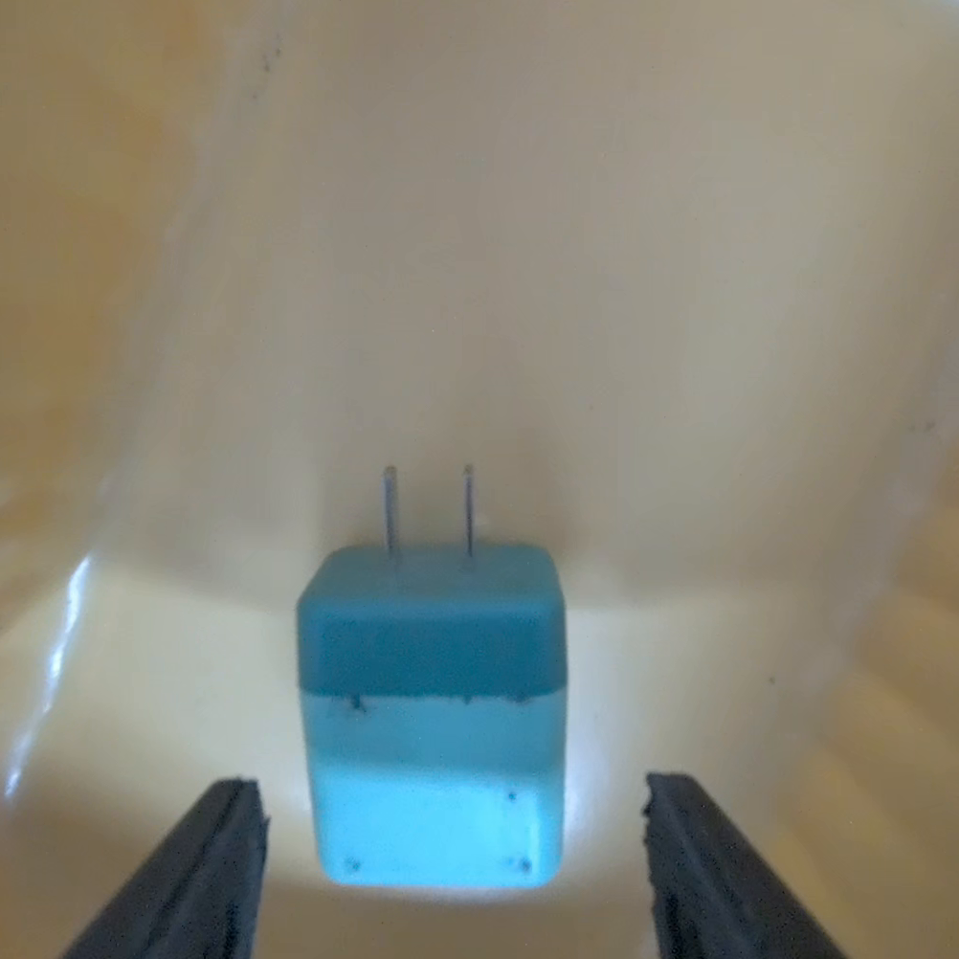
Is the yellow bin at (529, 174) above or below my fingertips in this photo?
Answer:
Above.
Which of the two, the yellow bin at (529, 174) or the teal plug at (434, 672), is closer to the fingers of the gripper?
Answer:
The teal plug.
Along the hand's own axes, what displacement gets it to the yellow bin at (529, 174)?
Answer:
13 mm right; 77 mm up; 52 mm forward.
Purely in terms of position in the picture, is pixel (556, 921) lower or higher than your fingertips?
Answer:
Lower.
